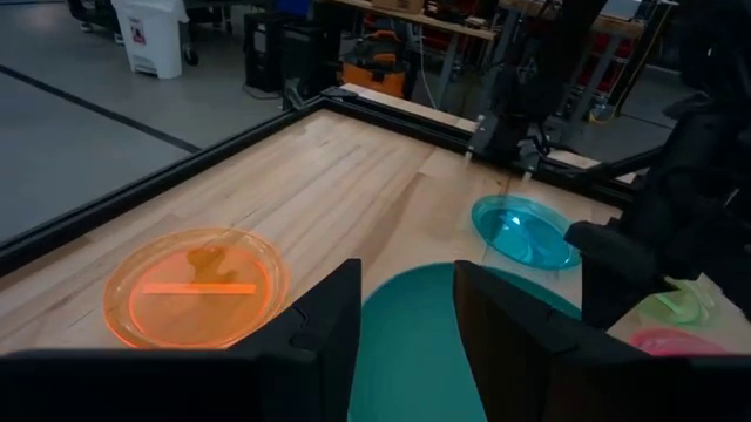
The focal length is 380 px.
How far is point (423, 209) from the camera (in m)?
0.550
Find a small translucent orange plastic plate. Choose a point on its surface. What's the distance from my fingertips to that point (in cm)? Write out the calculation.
Where the fingertips would meet: at (413, 281), depth ~ 11.0 cm
Small translucent orange plastic plate: at (196, 288), depth ~ 36.5 cm
Forward = object depth - fingertip depth = 36.5 - 11.0 = 25.5 cm
Right of the fingertips ~ -18.5 cm
Down from the fingertips ~ 5.2 cm
Total distance = sqrt(forward**2 + right**2 + down**2) = sqrt(25.5**2 + (-18.5)**2 + 5.2**2) = 31.9 cm
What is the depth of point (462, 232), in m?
0.521
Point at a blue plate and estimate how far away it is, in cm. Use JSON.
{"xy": [522, 229], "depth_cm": 54.6}
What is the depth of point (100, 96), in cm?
262.2
